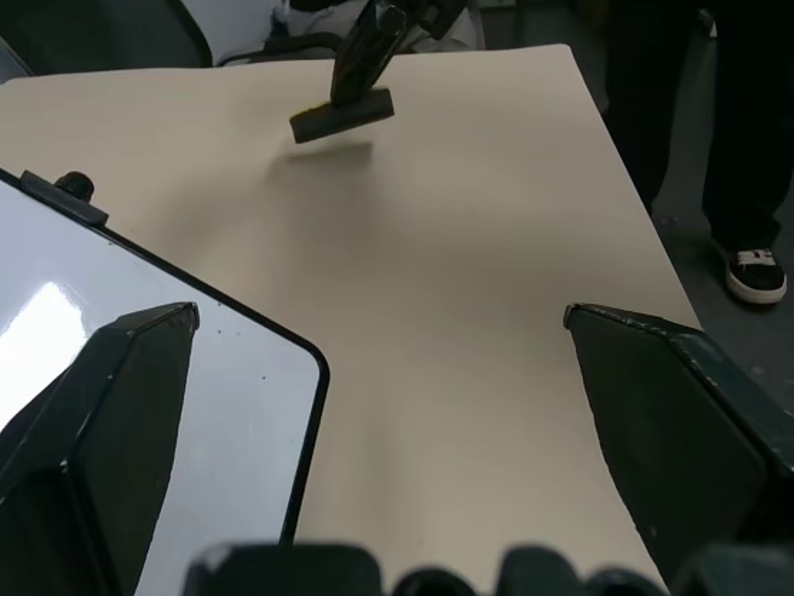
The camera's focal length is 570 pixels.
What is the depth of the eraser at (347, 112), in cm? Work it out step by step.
Physical span ≈ 7.2 cm
Endpoints: (293, 129), (391, 100)
Apparent span = √((391 − 293)² + (129 − 100)²) = 102 px
Distance = focal length × physical span / apparent span = 570 × 7.2 / 102 = 40.2 cm
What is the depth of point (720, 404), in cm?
6.5
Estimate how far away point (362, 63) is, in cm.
34.9
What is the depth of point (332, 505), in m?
0.203
